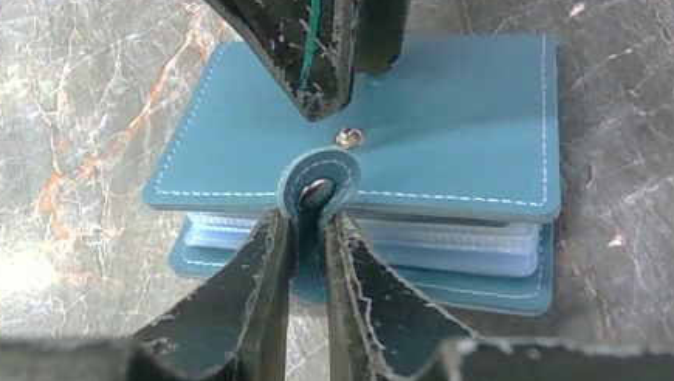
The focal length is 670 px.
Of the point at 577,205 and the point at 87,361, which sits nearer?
the point at 87,361

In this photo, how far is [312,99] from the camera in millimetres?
160

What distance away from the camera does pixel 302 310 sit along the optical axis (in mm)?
195

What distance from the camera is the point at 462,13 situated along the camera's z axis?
214mm

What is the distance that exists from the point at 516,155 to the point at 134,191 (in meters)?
0.128

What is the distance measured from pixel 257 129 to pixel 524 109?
0.070 meters

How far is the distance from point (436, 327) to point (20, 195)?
20.0cm

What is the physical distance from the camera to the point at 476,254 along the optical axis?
0.168 meters

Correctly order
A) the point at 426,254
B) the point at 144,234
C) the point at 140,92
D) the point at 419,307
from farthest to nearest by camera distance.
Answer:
1. the point at 140,92
2. the point at 144,234
3. the point at 426,254
4. the point at 419,307

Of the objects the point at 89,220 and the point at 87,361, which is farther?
the point at 89,220

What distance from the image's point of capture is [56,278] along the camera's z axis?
0.219 meters

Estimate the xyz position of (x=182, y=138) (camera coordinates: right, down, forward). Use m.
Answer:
(-0.043, -0.015, 0.184)

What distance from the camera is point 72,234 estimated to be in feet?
0.733

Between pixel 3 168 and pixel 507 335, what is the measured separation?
18.3 centimetres

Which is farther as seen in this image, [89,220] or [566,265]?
[89,220]

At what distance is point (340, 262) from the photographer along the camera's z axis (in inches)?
4.39

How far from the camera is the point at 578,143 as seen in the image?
7.51 inches

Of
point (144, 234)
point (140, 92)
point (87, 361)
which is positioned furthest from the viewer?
point (140, 92)

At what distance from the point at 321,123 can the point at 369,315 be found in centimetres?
10.3

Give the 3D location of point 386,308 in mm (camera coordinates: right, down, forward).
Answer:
(6, 14, 84)

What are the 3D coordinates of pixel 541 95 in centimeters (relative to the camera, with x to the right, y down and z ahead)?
(5.2, -2.5, 17.3)

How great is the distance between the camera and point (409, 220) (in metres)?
0.168

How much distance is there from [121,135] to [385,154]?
10.9 centimetres
